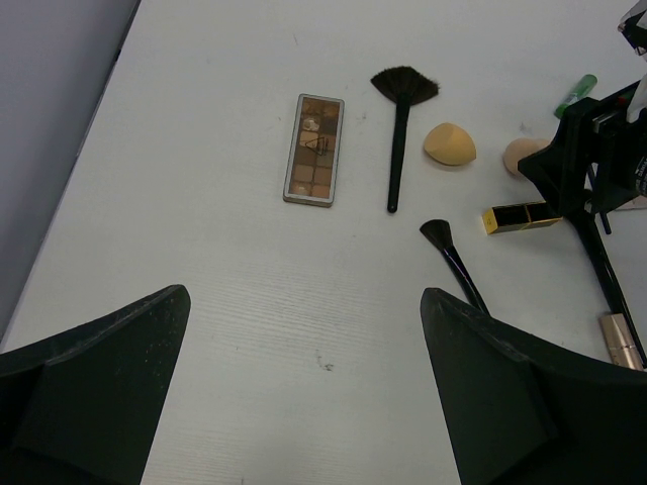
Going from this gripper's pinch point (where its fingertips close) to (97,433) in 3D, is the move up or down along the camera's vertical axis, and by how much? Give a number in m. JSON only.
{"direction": "down", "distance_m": 0.025}

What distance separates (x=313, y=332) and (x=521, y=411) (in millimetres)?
292

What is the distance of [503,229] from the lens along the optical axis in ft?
1.322

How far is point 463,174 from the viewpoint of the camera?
1.400ft

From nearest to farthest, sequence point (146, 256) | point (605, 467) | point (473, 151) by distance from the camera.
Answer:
point (605, 467)
point (146, 256)
point (473, 151)

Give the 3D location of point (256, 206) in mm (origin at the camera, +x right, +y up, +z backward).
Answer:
(-62, 43, -399)

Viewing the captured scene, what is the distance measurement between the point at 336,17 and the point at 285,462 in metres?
0.491

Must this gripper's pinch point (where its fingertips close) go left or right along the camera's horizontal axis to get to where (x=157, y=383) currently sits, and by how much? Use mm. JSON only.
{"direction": "left", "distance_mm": 44}

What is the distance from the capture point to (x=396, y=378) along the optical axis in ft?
1.169

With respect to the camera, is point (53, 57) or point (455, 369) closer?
point (455, 369)

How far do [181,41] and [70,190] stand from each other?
0.699 ft

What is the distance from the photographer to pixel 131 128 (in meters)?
0.416

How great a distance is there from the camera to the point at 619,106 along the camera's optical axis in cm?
27.0

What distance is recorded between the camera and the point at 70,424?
0.257 feet

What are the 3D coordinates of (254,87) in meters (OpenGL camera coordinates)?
(-0.072, 0.183, -0.442)

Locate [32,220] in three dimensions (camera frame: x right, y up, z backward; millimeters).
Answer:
(-280, 28, -383)

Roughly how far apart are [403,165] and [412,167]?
0.033 feet

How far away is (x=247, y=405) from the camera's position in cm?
34.1

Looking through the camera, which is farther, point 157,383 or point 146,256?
point 146,256

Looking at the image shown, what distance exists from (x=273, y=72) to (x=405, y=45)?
16.6 centimetres

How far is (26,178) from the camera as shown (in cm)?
38.2

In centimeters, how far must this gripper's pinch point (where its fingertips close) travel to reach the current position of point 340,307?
22.8

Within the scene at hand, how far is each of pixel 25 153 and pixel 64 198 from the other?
0.055m

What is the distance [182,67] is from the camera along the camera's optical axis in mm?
444

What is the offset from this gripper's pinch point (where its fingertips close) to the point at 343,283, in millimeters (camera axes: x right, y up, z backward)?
(30, -16, -231)

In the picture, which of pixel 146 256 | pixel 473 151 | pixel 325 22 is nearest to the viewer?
pixel 146 256
